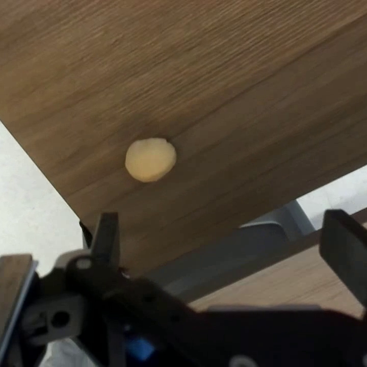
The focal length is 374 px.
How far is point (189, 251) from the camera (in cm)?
45.8
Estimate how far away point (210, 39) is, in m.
0.349
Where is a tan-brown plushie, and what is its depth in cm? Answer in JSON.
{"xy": [151, 159], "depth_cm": 36.2}
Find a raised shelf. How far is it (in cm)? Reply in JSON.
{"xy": [281, 280], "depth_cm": 32.1}
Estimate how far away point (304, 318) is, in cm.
9.3
